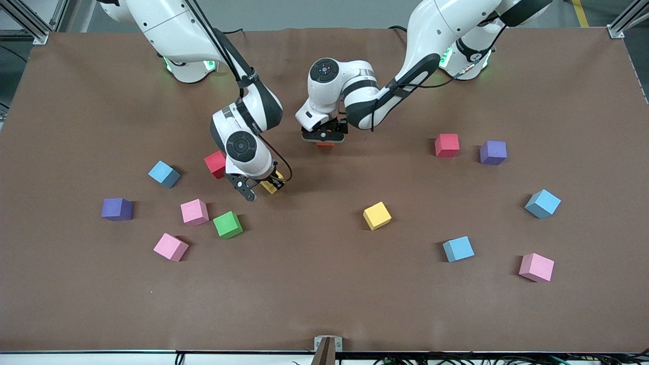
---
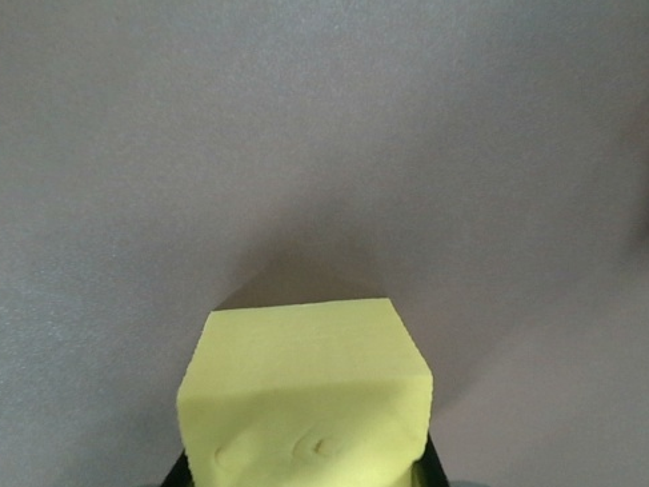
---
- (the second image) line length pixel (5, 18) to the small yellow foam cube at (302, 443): 5.8 inches
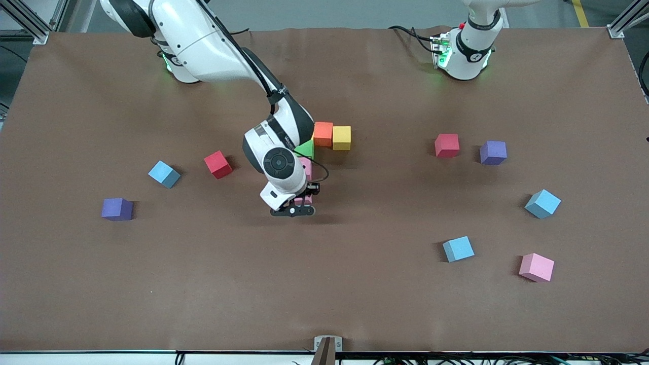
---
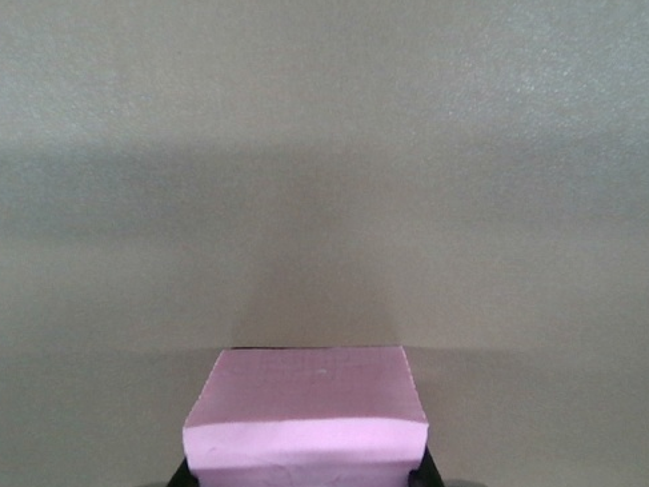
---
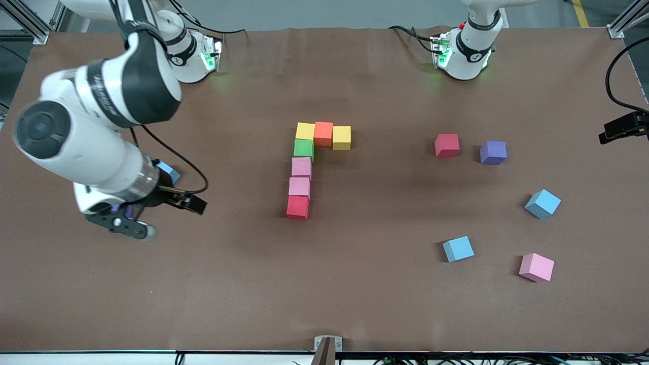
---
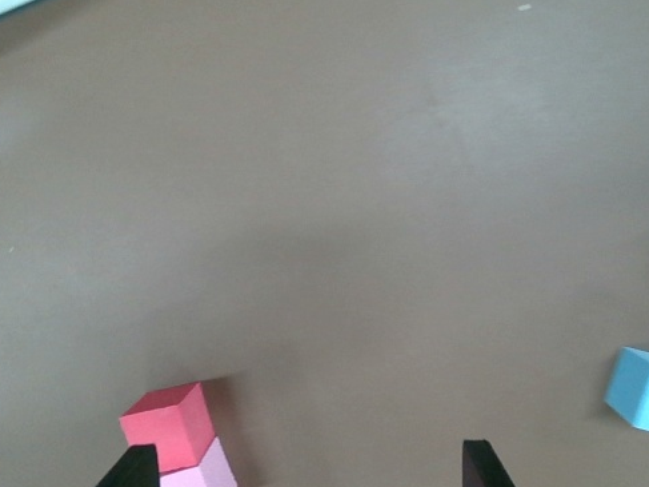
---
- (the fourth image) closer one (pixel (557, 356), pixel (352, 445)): pixel (352, 445)
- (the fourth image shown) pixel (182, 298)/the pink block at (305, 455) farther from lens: pixel (182, 298)
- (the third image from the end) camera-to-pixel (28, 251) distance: 7.2 inches
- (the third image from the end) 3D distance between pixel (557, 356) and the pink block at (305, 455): 4.0 inches
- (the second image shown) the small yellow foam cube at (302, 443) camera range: 4.9 inches
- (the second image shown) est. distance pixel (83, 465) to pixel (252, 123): 5.3 inches
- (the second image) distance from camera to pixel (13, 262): 6.6 inches
